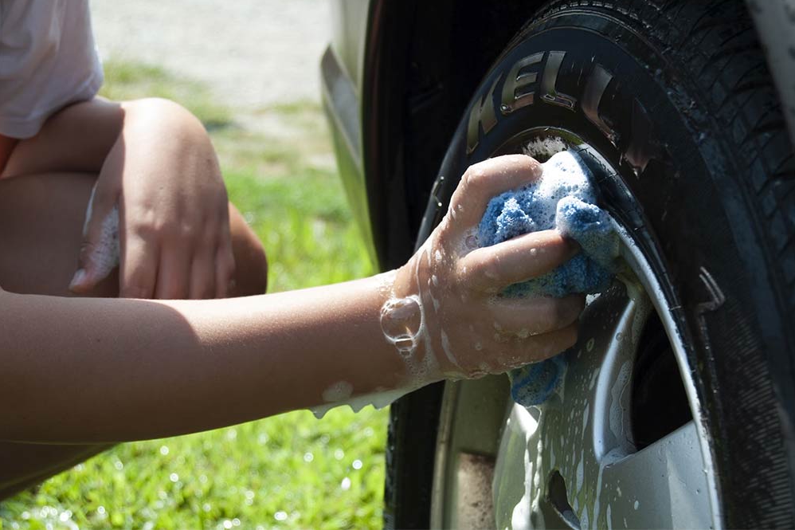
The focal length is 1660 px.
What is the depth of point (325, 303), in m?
1.04
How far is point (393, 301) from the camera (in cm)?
104.3
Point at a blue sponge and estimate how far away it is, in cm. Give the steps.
Pixel: (569, 278)
Endpoints: (542, 402), (562, 151)
Size in pixels = sqrt((562 - 542)^2 + (402 - 151)^2) = 252 px
Real size: about 15.0 cm
Depth = focal length * real size / size in pixels = 1660 * 15.0 / 252 = 98.8 cm
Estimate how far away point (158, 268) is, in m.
1.25
